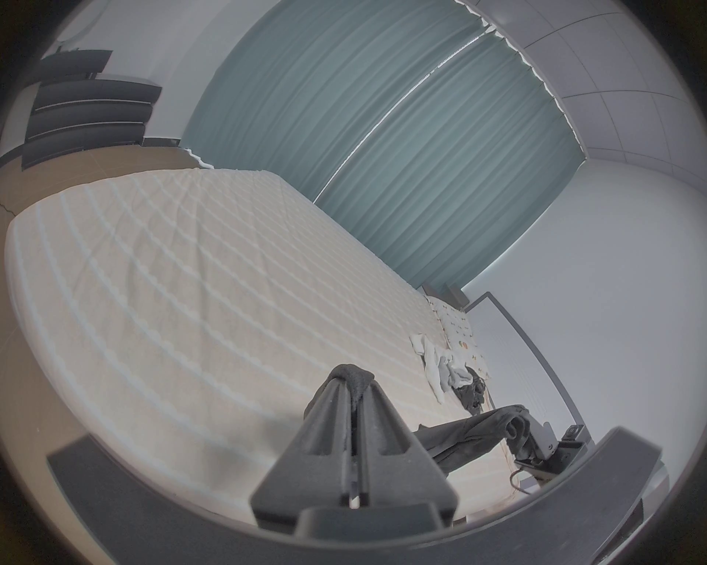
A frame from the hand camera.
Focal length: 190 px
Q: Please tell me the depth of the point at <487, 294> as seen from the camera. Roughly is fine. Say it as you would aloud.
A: one hundred fifty-three centimetres
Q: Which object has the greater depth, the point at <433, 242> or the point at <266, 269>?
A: the point at <433, 242>
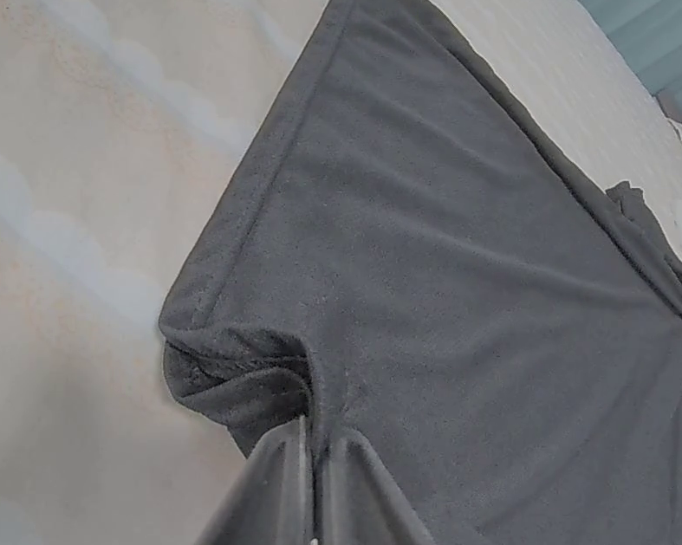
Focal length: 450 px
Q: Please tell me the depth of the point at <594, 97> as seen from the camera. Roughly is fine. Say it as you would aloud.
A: sixty-one centimetres
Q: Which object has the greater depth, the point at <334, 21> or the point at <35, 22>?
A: the point at <334, 21>
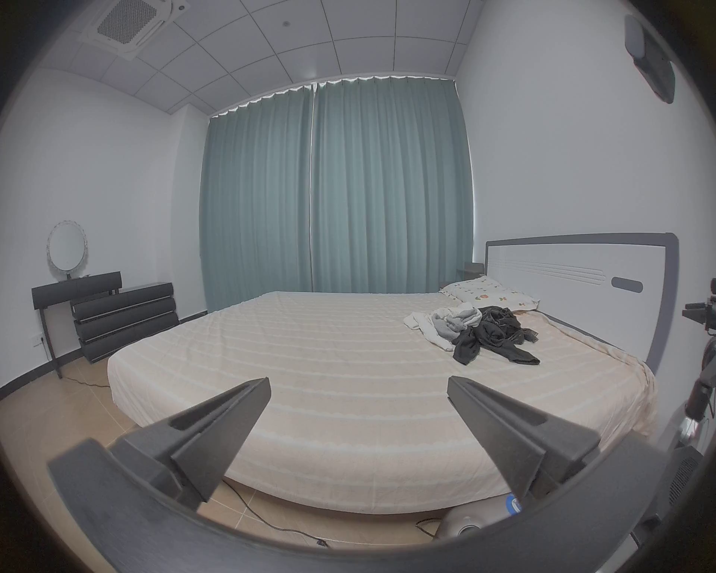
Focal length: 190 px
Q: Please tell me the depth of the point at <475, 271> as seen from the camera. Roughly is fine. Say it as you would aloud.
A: one hundred sixty-five centimetres
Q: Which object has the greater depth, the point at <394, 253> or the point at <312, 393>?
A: the point at <394, 253>
